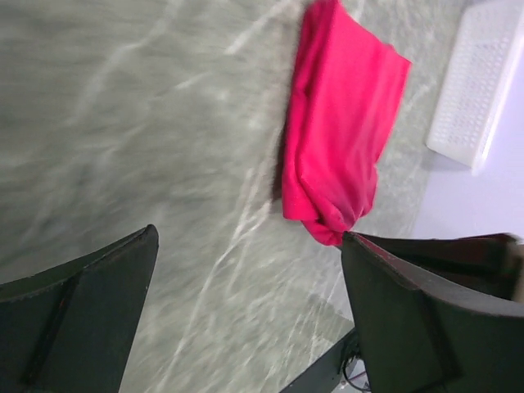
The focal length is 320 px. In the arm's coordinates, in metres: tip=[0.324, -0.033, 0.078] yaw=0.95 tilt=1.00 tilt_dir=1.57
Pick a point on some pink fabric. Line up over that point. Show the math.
Pink fabric: at (350, 77)
Spot straight below the gripper: (160, 201)
Offset right in the image ≈ 0.176 m
Offset up in the image ≈ 0.070 m
Image right, in the arm's axes = (cos(yaw), sin(yaw)) = (cos(0.95), sin(0.95)) = (0.582, 0.813)
Image up, in the arm's axes = (-sin(yaw), cos(yaw)) = (-0.813, 0.582)
Move = offset right × image right + offset up × image up = 0.176 × (0.582, 0.813) + 0.070 × (-0.813, 0.582) = (0.046, 0.184) m
Target = tip + move = (0.324, -0.033) + (0.046, 0.184) = (0.370, 0.151) m
Distance to move = √(0.046² + 0.184²) = 0.190 m
Already lined up (within 0.02 m)? 0.190 ≥ 0.02, so no
